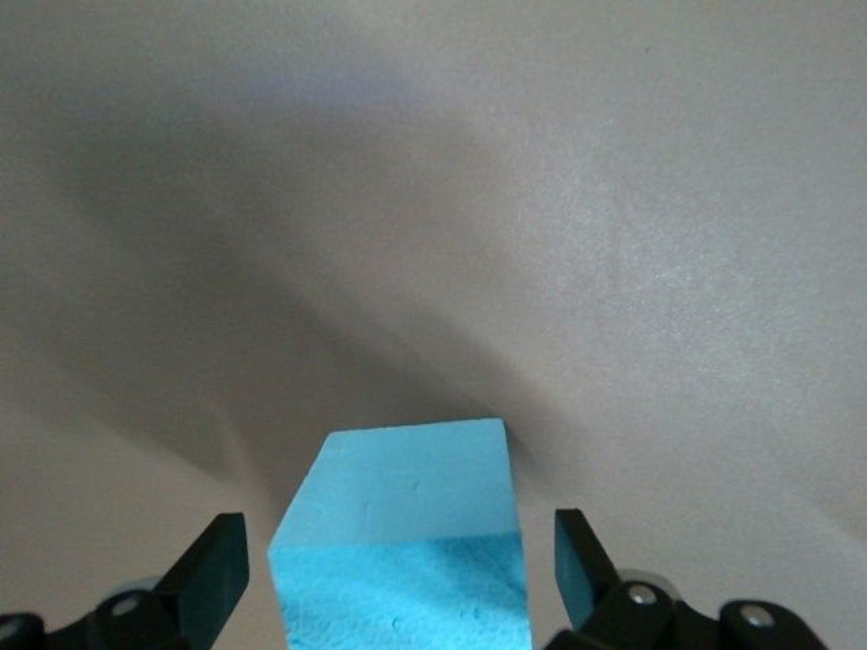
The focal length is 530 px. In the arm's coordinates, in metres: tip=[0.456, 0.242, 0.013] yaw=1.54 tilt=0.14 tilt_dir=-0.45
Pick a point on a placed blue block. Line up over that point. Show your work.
Placed blue block: at (396, 549)
Where the gripper would land: (402, 517)
Error right in the image ≈ 0.004 m
Error up in the image ≈ 0.021 m, after correcting for the viewing angle (in raw pixels, the point is below the landing spot)
Image right, in the arm's axes = (cos(yaw), sin(yaw)) = (cos(1.54), sin(1.54)) = (0.031, 1.000)
Image up, in the arm's axes = (-sin(yaw), cos(yaw)) = (-1.000, 0.031)
Move = error right × image right + error up × image up = 0.004 × (0.031, 1.000) + 0.021 × (-1.000, 0.031) = (-0.021, 0.005) m
Goal = tip + move = (0.456, 0.242) + (-0.021, 0.005) = (0.435, 0.247) m
Distance to move = √((-0.021)² + 0.005²) = 0.022 m
Lined up before the move (within 0.02 m)? 0.022 ≥ 0.02, so no
